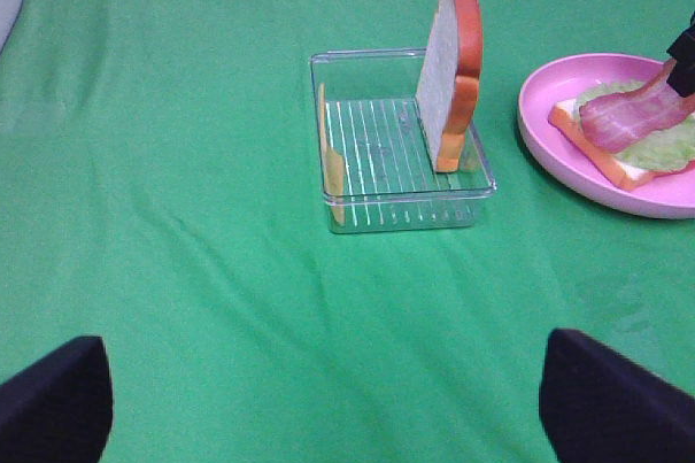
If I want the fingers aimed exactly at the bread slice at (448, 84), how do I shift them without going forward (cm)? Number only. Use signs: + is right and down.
[10.3, -1.5]
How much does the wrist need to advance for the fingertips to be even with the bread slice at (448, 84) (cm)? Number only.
35.7
